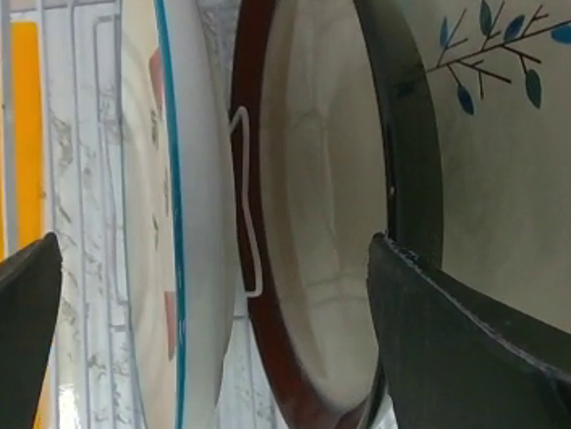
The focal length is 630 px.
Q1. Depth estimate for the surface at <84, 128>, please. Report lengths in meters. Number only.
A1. 0.362

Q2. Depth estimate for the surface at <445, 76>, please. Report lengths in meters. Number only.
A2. 0.264

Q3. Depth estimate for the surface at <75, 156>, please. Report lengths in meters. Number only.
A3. 0.360

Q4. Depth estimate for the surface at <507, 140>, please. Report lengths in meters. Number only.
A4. 0.234

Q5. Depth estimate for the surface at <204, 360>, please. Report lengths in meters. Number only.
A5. 0.174

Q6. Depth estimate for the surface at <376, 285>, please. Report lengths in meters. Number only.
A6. 0.145

